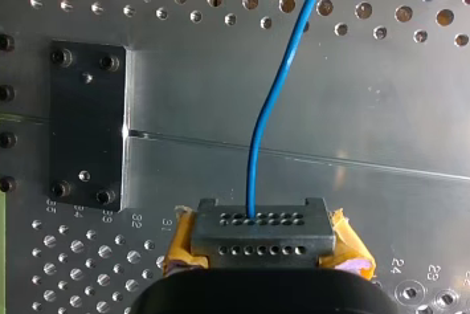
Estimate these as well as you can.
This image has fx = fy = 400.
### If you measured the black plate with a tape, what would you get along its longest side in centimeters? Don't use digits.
ten centimetres

